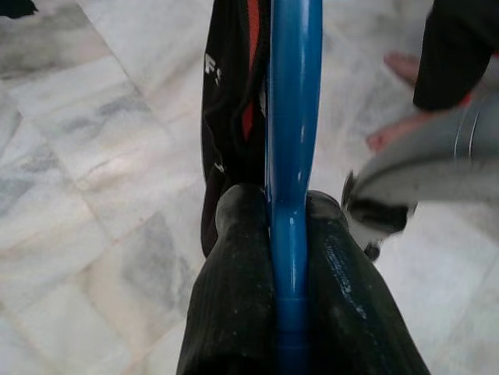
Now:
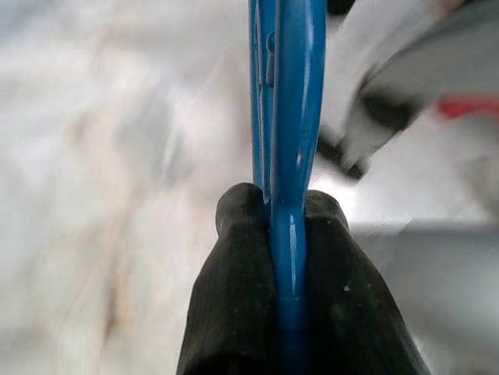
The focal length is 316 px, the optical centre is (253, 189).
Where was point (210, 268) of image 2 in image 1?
on the gripper
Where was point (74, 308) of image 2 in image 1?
out of view
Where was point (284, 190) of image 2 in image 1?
on the gripper
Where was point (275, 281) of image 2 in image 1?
on the gripper
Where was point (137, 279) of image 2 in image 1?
out of view
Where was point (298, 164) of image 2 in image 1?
on the gripper
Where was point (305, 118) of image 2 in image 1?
on the gripper
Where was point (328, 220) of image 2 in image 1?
on the gripper
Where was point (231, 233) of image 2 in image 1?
on the gripper
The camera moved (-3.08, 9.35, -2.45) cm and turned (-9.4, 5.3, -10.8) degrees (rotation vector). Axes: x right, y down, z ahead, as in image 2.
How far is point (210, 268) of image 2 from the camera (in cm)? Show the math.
In image 1: it moves with the camera, so can't triangulate
Depth by eye ≈ 6.6 cm
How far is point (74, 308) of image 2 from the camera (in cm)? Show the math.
In image 1: out of view, so can't triangulate
Depth by eye ≈ 75.3 cm
